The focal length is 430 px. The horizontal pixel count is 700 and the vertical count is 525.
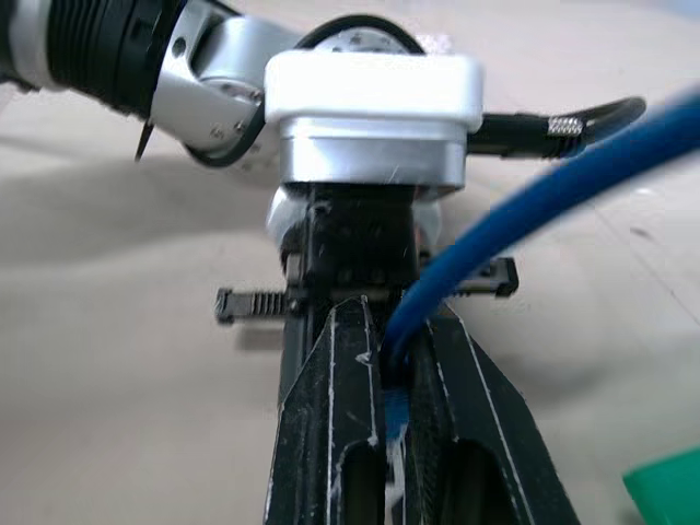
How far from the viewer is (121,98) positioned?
0.18 meters

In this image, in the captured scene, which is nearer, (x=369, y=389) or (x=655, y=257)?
(x=369, y=389)

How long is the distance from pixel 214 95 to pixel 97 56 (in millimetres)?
48

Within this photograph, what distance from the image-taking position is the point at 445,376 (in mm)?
66

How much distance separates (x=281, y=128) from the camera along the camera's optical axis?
95mm

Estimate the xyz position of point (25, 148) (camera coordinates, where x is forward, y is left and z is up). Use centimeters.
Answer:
(26.9, 20.1, 7.2)

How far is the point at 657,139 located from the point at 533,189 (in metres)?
0.01

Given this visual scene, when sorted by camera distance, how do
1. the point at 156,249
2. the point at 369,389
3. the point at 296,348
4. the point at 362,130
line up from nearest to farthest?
the point at 369,389 < the point at 362,130 < the point at 296,348 < the point at 156,249

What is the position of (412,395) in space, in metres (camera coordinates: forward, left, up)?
(0.075, -0.012, -0.023)

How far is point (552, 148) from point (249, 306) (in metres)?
0.11

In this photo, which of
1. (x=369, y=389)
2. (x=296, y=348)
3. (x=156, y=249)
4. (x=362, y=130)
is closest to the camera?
(x=369, y=389)

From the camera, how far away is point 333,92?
9.0 cm

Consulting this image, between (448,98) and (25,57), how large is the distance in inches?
7.08

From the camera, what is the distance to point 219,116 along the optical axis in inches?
7.17

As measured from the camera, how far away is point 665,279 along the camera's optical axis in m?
0.22

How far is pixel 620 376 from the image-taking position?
0.18 metres

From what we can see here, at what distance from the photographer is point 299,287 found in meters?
0.13

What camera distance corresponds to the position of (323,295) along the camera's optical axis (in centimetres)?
12.9

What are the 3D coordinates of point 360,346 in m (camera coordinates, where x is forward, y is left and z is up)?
(0.071, -0.003, -0.014)

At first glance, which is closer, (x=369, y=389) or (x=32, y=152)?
(x=369, y=389)

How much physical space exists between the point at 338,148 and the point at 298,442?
0.06 metres

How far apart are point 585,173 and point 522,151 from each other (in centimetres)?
6.8

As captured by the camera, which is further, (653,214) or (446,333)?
(653,214)
